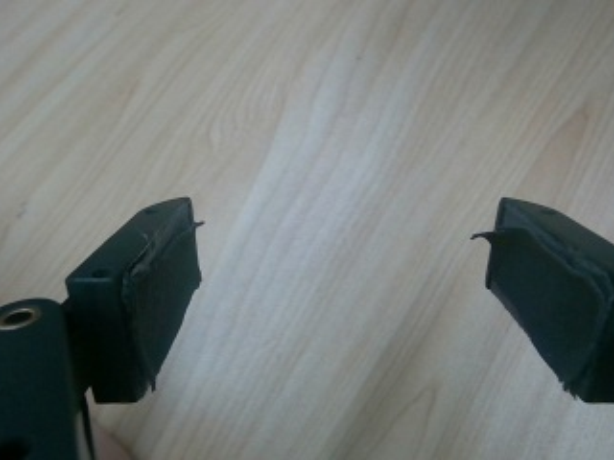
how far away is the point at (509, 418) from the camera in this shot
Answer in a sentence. From the viewpoint of this photo, the point at (509, 418) is 0.145 m away.
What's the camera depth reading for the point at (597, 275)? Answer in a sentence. Looking through the camera, the point at (597, 275) is about 0.070 m away.
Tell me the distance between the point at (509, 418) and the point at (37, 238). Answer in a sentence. distance from the point at (509, 418) to the point at (37, 238) is roughly 0.239 m
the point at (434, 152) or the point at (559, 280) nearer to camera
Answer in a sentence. Of the point at (434, 152) and the point at (559, 280), nearest the camera position is the point at (559, 280).
